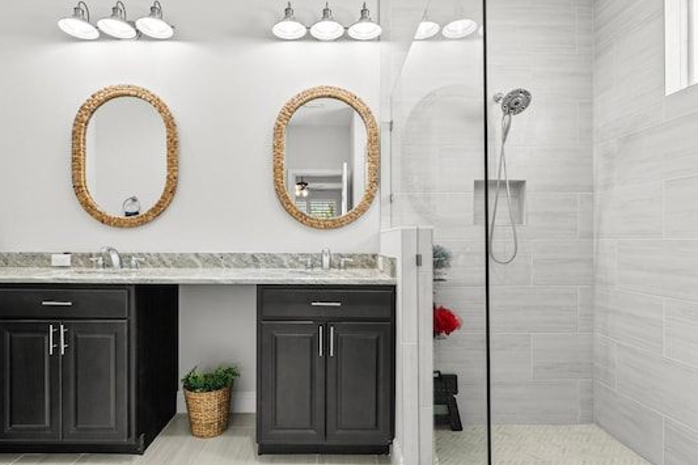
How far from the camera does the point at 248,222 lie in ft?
10.6

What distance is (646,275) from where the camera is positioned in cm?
82

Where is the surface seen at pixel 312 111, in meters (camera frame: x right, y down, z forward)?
(-0.22, -0.73, 3.23)

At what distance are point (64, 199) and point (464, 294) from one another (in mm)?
2630

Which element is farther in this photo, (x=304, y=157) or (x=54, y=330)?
(x=304, y=157)

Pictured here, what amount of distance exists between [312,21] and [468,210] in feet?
7.36

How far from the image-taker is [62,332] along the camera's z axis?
2.48m

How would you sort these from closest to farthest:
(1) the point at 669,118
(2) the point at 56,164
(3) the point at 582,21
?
(1) the point at 669,118
(3) the point at 582,21
(2) the point at 56,164

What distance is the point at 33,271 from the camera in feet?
9.55

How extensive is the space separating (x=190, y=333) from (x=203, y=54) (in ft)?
5.55

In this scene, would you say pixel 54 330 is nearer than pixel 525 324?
No

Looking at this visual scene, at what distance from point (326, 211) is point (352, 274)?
547 millimetres

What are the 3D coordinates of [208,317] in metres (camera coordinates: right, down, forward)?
(-0.85, 0.52, 3.21)

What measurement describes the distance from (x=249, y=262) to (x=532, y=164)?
2376 millimetres

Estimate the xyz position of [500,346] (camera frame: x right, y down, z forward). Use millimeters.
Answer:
(340, 256, 1211)

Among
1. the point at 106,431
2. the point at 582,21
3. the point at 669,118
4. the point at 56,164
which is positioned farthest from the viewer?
the point at 56,164

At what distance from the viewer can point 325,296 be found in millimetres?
2541

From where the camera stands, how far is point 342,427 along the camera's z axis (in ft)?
8.23

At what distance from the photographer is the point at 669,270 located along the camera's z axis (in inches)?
31.1

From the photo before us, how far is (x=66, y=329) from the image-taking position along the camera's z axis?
2488 mm

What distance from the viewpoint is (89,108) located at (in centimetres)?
316

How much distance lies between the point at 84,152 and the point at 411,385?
2.35 m

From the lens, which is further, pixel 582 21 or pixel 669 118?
pixel 582 21
